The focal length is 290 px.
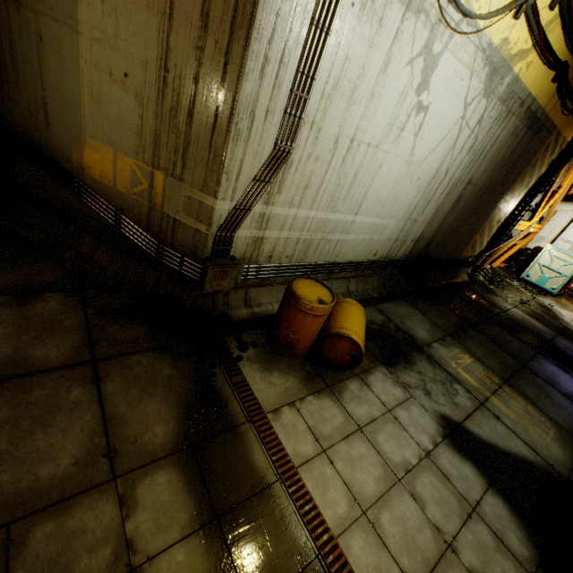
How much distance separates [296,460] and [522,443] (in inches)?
173

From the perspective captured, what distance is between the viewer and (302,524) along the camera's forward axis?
2998mm

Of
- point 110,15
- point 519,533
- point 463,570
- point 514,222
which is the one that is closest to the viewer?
point 463,570

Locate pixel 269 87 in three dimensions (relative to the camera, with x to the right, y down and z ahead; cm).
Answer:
(-20, -237, 341)

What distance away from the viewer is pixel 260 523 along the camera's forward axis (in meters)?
2.88

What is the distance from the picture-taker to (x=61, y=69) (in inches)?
154

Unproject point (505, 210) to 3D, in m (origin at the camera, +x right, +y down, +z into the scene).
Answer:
(7.82, -2.70, 10.23)

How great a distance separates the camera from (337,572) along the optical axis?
2.76 metres

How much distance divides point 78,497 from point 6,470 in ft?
2.24

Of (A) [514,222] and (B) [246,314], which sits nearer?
(B) [246,314]

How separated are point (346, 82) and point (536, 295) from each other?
1481cm

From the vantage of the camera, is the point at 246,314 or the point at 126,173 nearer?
the point at 126,173

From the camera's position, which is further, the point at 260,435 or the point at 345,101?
the point at 345,101

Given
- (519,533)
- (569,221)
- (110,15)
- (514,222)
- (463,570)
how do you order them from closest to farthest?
(463,570), (110,15), (519,533), (514,222), (569,221)

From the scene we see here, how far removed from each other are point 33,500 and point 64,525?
0.36m

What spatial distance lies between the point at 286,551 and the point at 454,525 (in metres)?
2.21

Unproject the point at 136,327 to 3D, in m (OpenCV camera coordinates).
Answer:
(-2.26, 0.61, 4.32)

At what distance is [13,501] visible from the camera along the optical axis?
244 centimetres

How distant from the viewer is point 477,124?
241 inches

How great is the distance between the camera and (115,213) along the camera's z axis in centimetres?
458

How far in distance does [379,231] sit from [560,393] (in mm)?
5898

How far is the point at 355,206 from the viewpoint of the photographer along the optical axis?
5613 mm

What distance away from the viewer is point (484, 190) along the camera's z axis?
27.2 feet
